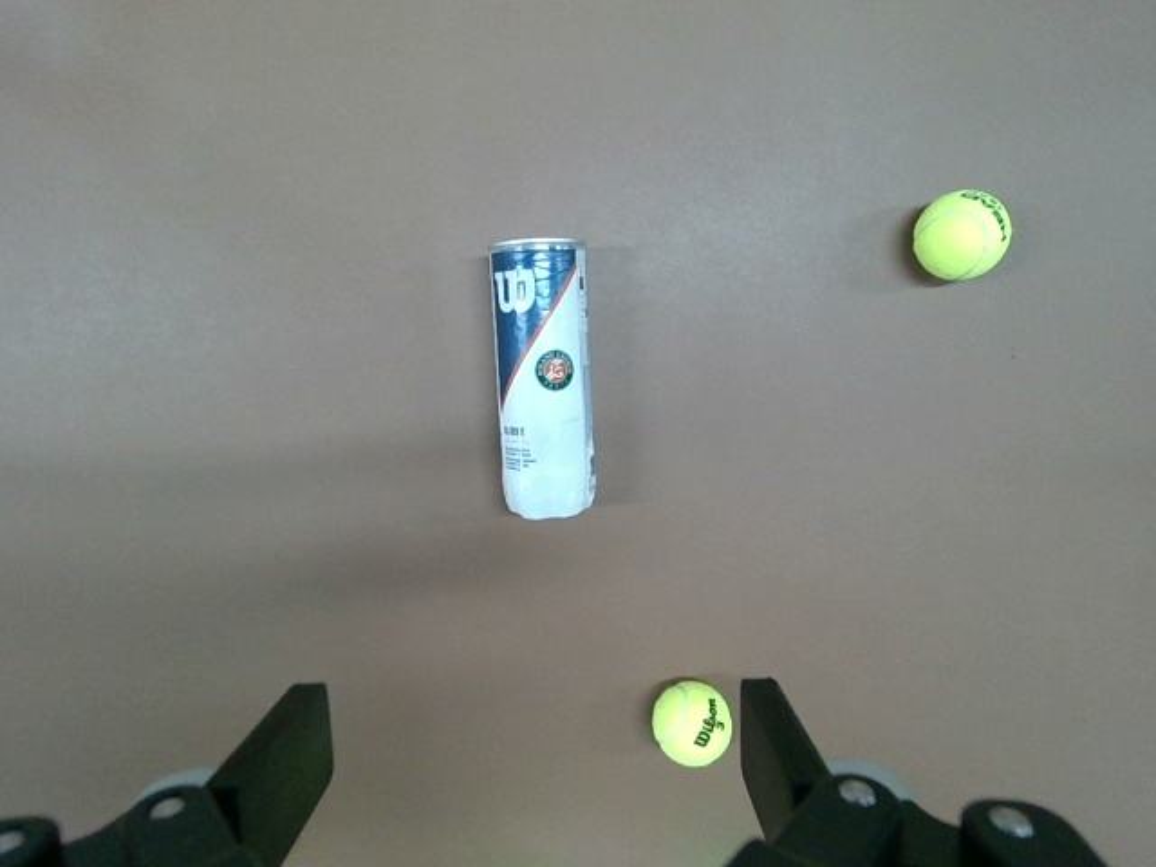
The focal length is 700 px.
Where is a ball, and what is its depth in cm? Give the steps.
Location: (965, 226)
Edges: (962, 190), (962, 279)
Apparent span = 279 - 190 = 89 px
Actual span ≈ 6.5 cm
Depth = focal length * actual span / apparent span = 700 * 6.5 / 89 = 51.1 cm
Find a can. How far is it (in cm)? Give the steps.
Location: (535, 271)
Edges: (536, 238), (549, 518)
Apparent span = sqrt((549 - 536)^2 + (518 - 238)^2) = 280 px
Actual span ≈ 20.7 cm
Depth = focal length * actual span / apparent span = 700 * 20.7 / 280 = 51.8 cm
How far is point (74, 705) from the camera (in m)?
0.639
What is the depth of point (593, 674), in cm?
63.0
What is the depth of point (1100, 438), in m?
0.588
